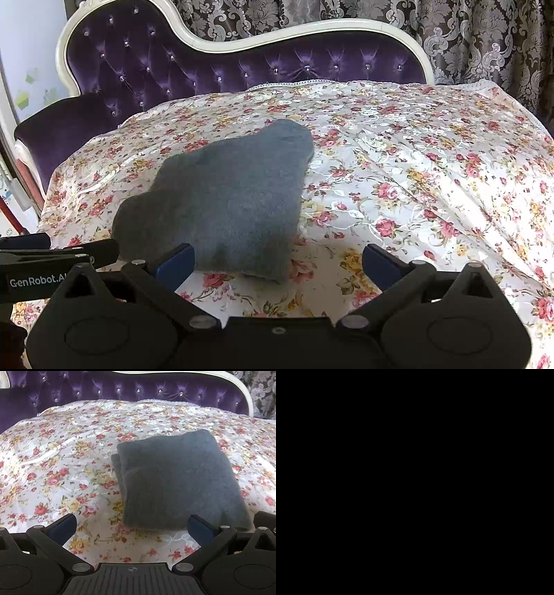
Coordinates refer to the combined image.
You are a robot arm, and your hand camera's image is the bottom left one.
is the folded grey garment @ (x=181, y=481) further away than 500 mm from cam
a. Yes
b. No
b
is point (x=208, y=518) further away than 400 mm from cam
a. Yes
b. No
b
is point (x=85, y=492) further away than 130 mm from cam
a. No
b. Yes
b
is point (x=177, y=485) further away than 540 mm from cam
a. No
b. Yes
a
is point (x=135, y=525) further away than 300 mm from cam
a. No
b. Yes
a
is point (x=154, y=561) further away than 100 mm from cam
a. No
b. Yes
b
